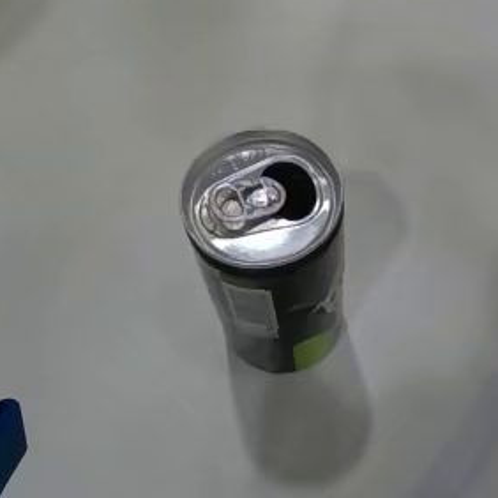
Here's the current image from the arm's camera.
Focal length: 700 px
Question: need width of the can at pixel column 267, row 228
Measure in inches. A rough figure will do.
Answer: 2 inches.

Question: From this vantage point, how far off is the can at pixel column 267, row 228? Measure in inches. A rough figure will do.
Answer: 9 inches.

